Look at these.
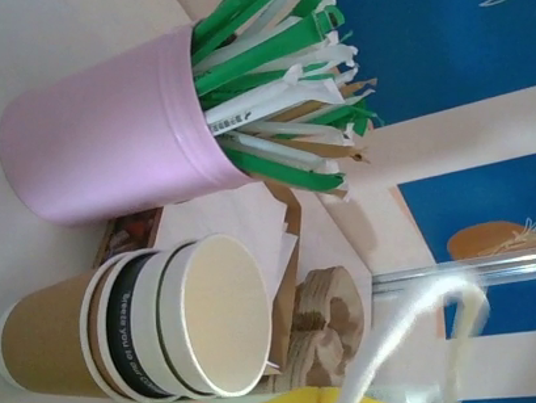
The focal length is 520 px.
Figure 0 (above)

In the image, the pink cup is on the left.
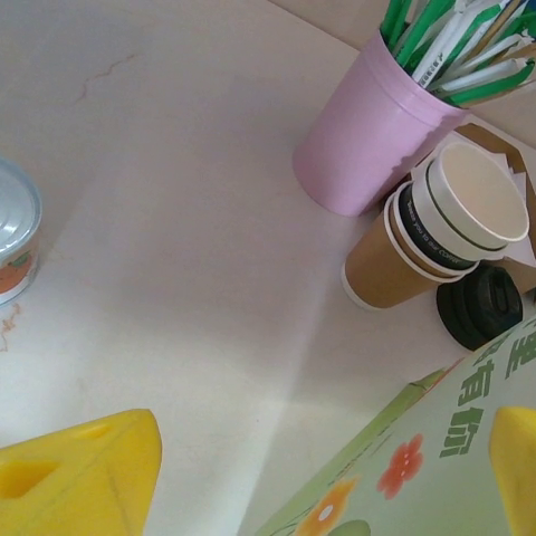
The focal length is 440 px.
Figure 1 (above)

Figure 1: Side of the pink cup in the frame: right.
